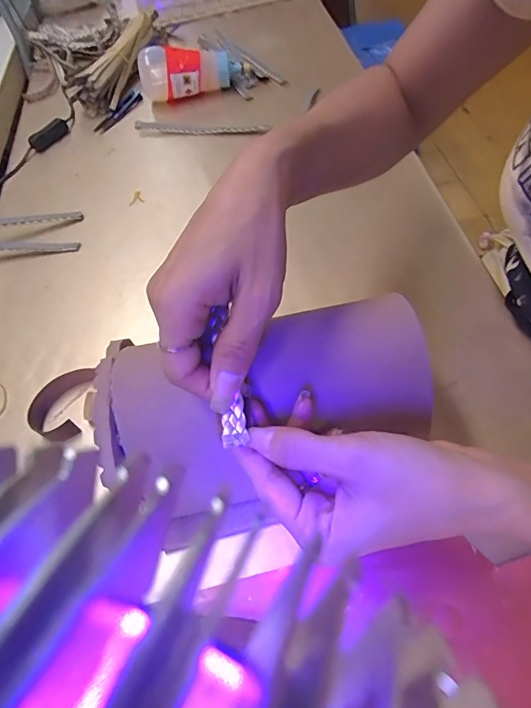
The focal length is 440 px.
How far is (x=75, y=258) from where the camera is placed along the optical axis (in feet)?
1.65

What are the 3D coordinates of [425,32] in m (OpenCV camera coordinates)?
(0.111, -0.223, 0.304)

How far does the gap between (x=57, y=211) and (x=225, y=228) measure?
418mm

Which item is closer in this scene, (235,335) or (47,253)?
(235,335)

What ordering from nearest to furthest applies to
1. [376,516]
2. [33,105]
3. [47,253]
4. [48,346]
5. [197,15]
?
[376,516], [48,346], [47,253], [33,105], [197,15]

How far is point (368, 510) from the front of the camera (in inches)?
7.88

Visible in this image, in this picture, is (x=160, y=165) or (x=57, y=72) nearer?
(x=160, y=165)

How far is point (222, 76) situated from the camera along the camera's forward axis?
62.5 cm

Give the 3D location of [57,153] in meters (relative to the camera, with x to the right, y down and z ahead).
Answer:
(-0.294, -0.283, 0.620)

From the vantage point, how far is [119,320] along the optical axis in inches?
17.79

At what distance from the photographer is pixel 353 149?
302 millimetres

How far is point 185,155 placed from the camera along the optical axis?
0.58 m

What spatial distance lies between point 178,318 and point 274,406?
0.08 meters

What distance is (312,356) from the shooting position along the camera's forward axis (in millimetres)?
261

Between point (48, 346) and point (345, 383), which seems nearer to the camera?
point (345, 383)

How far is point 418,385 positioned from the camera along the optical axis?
25.8cm

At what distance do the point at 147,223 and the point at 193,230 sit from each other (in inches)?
12.99

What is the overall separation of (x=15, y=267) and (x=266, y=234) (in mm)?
411

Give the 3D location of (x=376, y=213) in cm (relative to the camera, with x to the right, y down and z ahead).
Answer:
(11.8, -14.9, 46.4)

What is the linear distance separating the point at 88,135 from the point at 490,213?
1282mm

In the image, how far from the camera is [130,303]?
1.501 feet

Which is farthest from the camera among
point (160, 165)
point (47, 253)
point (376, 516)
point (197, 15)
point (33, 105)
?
point (197, 15)

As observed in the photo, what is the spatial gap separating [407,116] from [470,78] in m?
0.05
